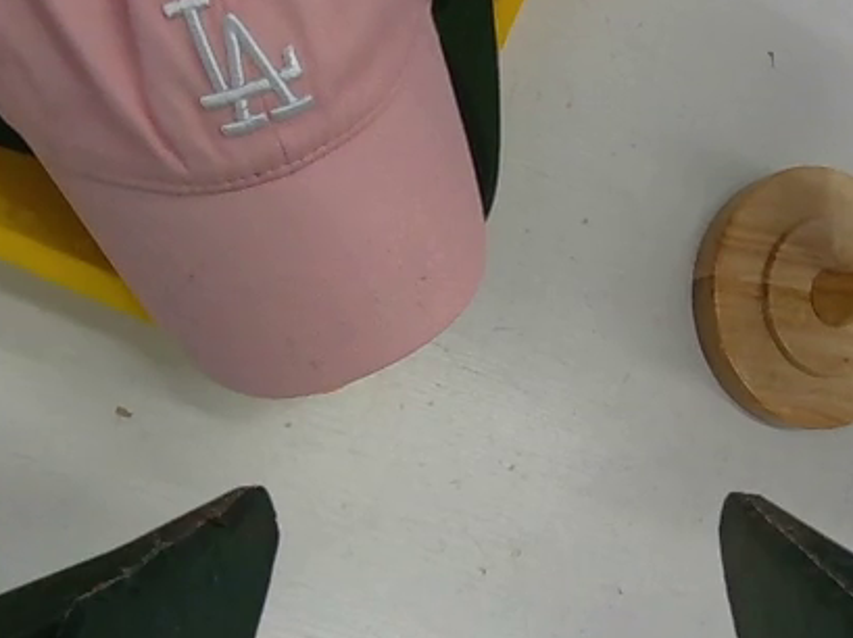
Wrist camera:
(1) Is the wooden stand at [816, 286] still farther away than 48 cm along the line the tool tip is pointing?
1: No
2: Yes
Solution: 1: No
(2) Tell me which way, left or right, the TCP should go for the wooden stand at [816, 286].
1: left
2: right
Solution: 2: right
